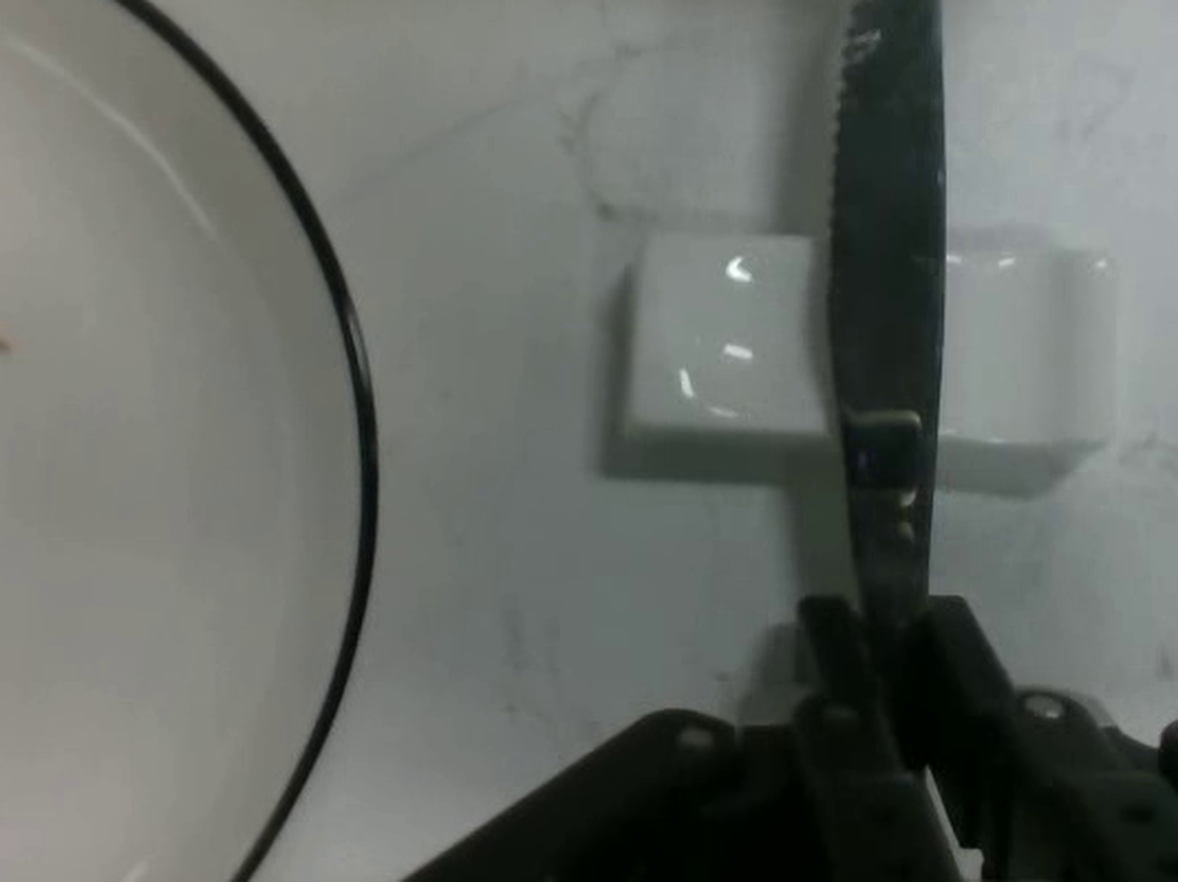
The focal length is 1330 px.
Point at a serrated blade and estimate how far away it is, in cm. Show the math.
Position in the image: (887, 201)
Endpoints: (829, 261), (944, 266)
Size in pixels = √((944 − 829)² + (266 − 261)²) = 115 px
Physical size ≈ 1.6 cm
Distance = focal length × physical size ÷ size in pixels = 1330 × 1.6 ÷ 115 = 18.5 cm
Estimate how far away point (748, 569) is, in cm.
20.7
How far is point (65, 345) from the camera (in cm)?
20.8
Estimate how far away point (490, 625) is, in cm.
20.6
